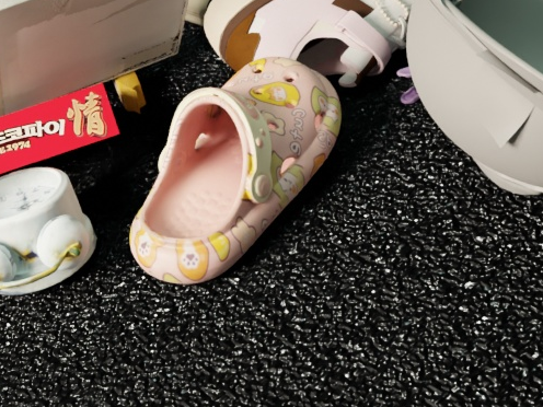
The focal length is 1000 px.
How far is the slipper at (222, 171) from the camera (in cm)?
65.4
